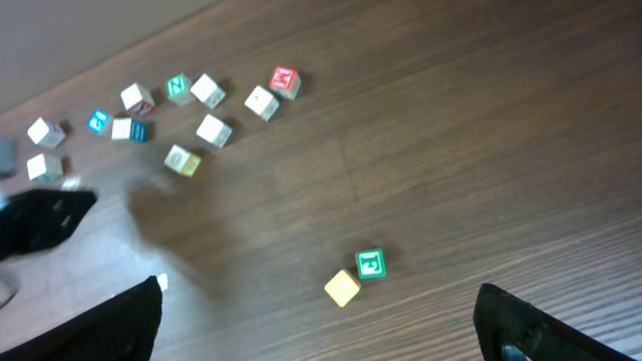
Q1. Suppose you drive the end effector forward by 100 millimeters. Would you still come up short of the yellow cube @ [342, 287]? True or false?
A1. True.

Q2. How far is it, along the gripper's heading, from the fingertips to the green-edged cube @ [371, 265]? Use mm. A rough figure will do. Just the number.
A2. 223

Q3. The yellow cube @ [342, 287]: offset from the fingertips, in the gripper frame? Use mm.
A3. right by 27, then down by 194, then forward by 215

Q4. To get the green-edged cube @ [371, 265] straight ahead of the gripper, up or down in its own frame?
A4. down

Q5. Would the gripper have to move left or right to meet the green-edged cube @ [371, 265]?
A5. right

